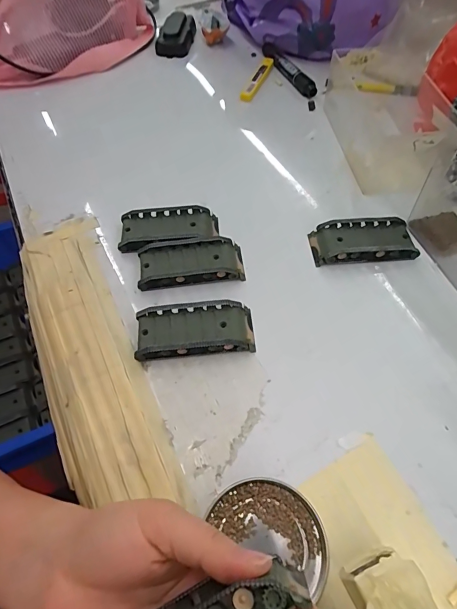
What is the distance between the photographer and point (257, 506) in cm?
25.7

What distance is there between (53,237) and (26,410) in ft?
0.891

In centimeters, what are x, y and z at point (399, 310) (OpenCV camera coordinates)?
(15.4, 0.6, 34.4)

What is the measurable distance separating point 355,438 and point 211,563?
152mm

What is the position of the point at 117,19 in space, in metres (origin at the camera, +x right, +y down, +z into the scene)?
(-0.169, -0.435, 0.580)

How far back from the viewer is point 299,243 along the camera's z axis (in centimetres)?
38.5

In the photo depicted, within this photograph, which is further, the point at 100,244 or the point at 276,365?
the point at 100,244

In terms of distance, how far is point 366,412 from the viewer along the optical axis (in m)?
0.296

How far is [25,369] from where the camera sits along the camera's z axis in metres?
0.559

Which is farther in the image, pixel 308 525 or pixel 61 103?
pixel 61 103

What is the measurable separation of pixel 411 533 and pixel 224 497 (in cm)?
12.4

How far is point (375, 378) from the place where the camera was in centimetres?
31.4

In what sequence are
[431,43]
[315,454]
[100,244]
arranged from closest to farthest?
[315,454]
[100,244]
[431,43]

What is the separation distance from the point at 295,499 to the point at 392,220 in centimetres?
27.6

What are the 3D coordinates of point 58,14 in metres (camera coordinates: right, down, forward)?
(-0.256, -0.437, 0.573)

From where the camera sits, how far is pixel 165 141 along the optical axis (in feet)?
2.547

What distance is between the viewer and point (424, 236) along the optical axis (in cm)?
38.1

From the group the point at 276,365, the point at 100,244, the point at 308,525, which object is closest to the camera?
the point at 308,525

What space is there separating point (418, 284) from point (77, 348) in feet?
1.029

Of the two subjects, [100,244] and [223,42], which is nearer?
[100,244]

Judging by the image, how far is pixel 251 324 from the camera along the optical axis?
0.333 metres

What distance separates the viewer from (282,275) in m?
0.367

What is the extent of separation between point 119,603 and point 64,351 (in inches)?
7.38
